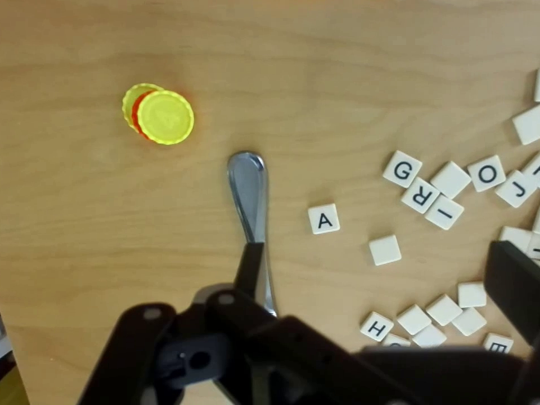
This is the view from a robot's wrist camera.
the blank-faced tile at 451,179 width across - 1.9 cm.
distance from camera to the blank-faced tile at 451,179 - 25.7 cm.
